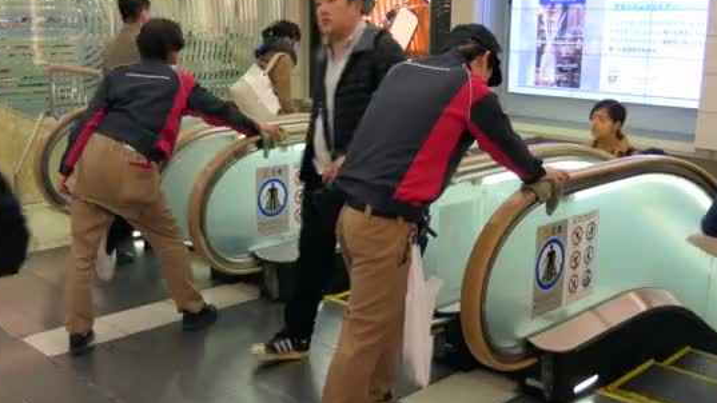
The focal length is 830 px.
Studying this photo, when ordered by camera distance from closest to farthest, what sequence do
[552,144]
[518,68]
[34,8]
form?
[552,144], [34,8], [518,68]

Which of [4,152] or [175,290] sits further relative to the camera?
[4,152]

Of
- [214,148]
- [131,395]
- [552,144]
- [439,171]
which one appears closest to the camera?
[439,171]

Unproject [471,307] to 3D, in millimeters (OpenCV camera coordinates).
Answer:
(421, 394, 3085)

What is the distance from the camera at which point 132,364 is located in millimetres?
3695

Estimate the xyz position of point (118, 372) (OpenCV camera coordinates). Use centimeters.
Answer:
(-105, 75, 361)

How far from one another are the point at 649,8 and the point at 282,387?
17.6 feet

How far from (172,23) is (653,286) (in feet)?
8.63

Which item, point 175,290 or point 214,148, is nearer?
point 175,290

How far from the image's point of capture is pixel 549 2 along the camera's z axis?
800cm

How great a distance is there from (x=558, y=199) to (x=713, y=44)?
4.06 meters

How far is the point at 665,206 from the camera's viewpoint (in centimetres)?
406

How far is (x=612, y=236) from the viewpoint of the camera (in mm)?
3822

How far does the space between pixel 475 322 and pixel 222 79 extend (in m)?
6.36

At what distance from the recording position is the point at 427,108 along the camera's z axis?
8.37 ft

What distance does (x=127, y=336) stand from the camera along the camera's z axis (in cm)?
403

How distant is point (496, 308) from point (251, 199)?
1.99 m

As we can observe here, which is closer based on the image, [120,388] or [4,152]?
[120,388]

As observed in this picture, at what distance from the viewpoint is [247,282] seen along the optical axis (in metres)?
4.93

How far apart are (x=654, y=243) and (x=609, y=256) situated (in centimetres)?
37

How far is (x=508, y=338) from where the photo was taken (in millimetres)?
3383

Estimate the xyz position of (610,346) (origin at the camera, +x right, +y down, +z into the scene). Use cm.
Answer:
(110, 63, 363)

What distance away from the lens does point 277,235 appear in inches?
196
